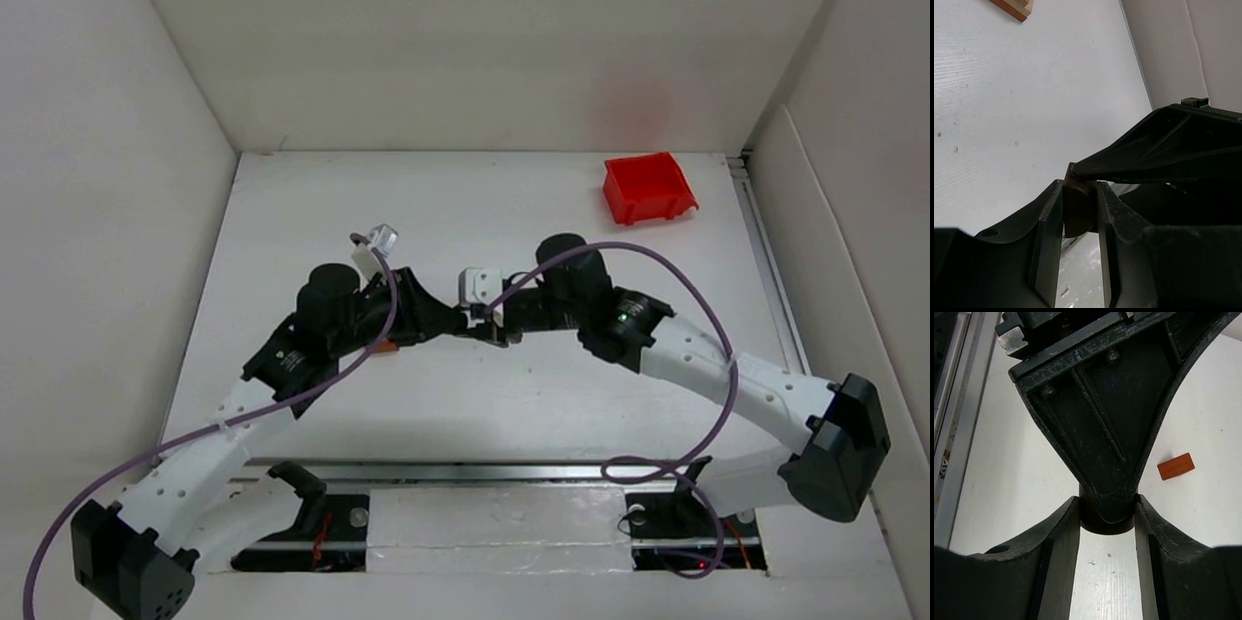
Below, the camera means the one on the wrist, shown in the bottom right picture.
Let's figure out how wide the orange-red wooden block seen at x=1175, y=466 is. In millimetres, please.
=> 32 mm
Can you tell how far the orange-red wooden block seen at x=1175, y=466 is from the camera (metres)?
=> 0.426 m
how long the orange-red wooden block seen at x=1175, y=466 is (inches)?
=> 2.3 in
